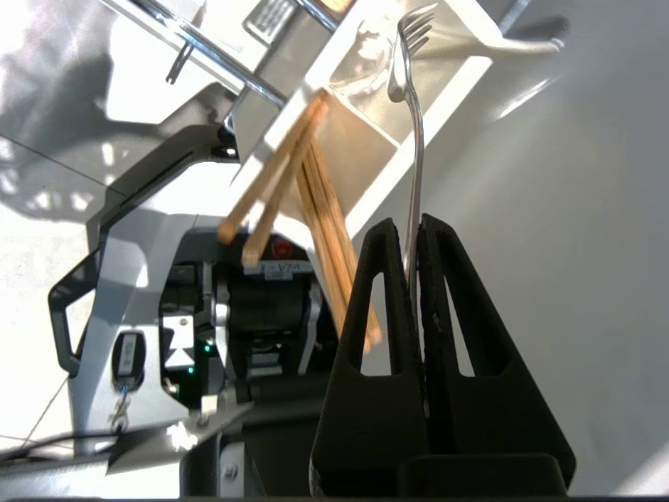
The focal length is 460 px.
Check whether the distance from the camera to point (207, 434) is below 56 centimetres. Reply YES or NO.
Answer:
YES
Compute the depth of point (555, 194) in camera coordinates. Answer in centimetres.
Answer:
The camera is 24.7 centimetres from point (555, 194).
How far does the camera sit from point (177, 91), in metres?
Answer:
Around 0.777 metres.
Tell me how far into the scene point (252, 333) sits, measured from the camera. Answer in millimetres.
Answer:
It's about 717 millimetres away.
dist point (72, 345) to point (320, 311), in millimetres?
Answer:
I'd say 357 millimetres.
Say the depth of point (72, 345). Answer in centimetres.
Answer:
About 68.7 centimetres.
